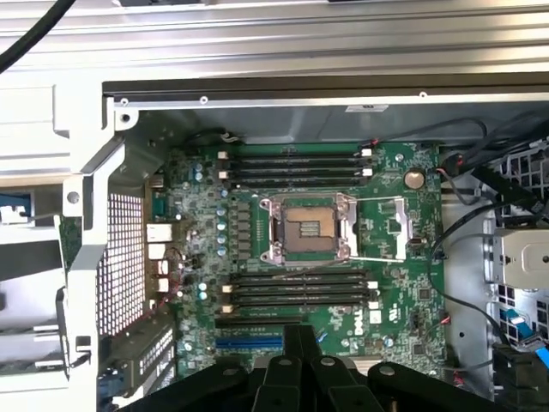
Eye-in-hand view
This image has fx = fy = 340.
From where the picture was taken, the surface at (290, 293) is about 354 mm away.
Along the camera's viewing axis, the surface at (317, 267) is 355 mm out.
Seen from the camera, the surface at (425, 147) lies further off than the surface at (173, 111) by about 114 mm.
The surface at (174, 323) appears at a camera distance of 350 mm.
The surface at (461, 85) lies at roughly 211 mm from the camera.
